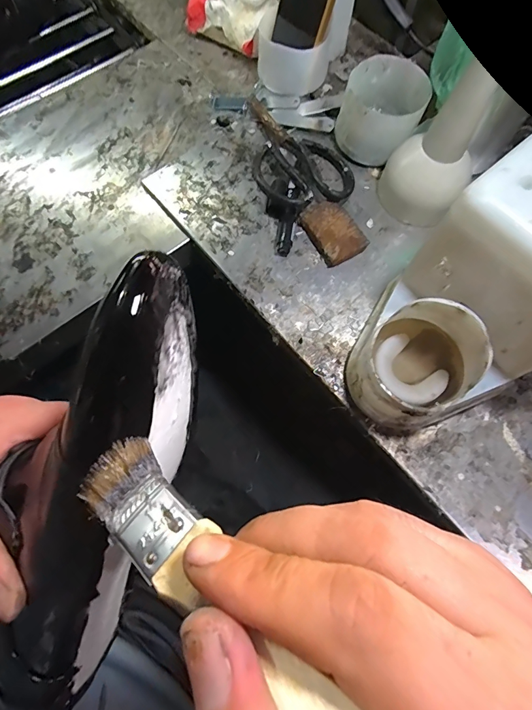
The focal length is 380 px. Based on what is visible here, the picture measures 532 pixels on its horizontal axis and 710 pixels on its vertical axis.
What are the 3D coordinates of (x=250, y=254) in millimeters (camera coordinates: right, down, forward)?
(-17, -109, 408)

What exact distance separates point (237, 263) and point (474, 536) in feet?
1.119

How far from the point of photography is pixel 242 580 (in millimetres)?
90

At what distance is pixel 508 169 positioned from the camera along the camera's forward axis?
0.248 m

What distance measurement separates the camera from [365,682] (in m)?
0.074

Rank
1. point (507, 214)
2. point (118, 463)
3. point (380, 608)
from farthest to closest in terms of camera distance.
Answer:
point (507, 214) > point (118, 463) > point (380, 608)

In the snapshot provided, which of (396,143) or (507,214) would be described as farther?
(396,143)

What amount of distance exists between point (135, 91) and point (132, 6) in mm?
185

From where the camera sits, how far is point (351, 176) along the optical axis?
1.402ft

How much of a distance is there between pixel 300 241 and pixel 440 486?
279 mm

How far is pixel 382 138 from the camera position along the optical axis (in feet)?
1.332

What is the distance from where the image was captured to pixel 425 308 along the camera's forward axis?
31.2 cm

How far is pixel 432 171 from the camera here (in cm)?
38.4

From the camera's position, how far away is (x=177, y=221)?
0.424 m

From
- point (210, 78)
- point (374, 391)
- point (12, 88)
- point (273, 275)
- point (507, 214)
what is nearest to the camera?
point (507, 214)

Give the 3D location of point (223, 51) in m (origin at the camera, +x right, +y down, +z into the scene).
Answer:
(-0.058, -0.415, 0.516)

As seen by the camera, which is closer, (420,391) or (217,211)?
(420,391)

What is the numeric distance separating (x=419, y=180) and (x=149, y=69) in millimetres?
399

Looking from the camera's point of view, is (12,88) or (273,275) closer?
(273,275)

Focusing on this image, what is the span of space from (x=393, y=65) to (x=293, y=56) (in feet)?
0.372

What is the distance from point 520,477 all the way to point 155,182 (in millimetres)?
484

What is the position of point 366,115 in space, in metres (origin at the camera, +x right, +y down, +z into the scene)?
(0.104, -0.248, 0.390)

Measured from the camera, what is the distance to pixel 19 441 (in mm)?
197
